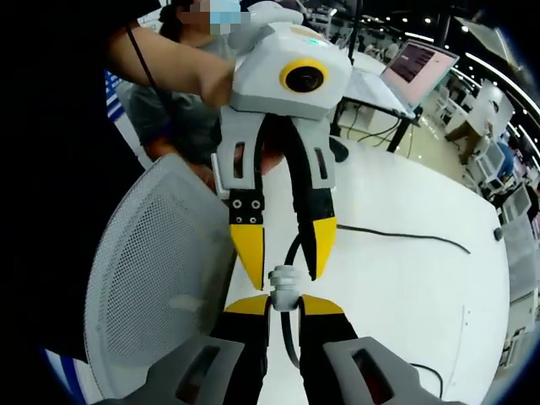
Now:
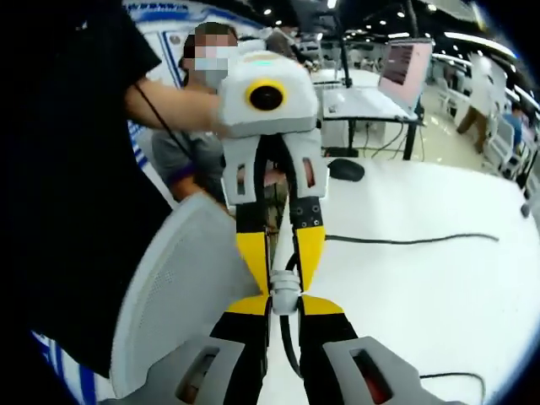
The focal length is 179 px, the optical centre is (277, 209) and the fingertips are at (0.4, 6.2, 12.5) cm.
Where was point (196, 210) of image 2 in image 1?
[169, 172]
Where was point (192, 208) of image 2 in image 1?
[166, 170]
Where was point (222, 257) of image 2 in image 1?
[193, 226]
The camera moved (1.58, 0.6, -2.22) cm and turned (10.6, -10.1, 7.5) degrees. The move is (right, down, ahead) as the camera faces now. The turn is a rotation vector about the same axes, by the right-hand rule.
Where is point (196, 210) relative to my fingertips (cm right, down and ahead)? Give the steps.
In image 1: (169, 172)
Lens distortion: too large to triangulate
Depth ≈ 25.2 cm
Right of the camera ≈ -12.4 cm
Down from the camera ≈ 0.1 cm
Offset = (right, down, depth) − fingertips = (-12.4, 0.1, 25.2) − (0.4, 6.2, 12.5) = (-12.8, -6.1, 12.7) cm
Is that point where the fingertips would close? no
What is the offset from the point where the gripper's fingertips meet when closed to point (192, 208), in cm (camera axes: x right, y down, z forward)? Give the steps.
In image 1: (166, 170)
Lens distortion: too large to triangulate
Depth ≈ 24.7 cm
Right of the camera ≈ -12.8 cm
Down from the camera ≈ -0.1 cm
Offset = (right, down, depth) − fingertips = (-12.8, -0.1, 24.7) − (0.4, 6.2, 12.5) = (-13.2, -6.3, 12.2) cm
Is that point where the fingertips would close? no
